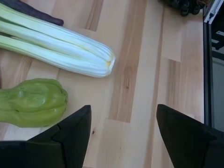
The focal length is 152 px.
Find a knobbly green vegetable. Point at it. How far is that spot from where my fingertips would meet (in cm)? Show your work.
Where the fingertips would meet: pixel (124, 112), depth ≈ 11.0 cm
Knobbly green vegetable: pixel (25, 102), depth ≈ 17.3 cm
Forward = object depth − fingertip depth = 17.3 − 11.0 = 6.3 cm
Right of the fingertips ≈ -10.8 cm
Down from the fingertips ≈ 0.1 cm
Total distance = √(forward² + right² + down²) = √(6.3² + (-10.8)² + 0.1²) = 12.5 cm
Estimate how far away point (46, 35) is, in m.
0.23
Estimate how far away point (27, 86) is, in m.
0.18
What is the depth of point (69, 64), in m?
0.23
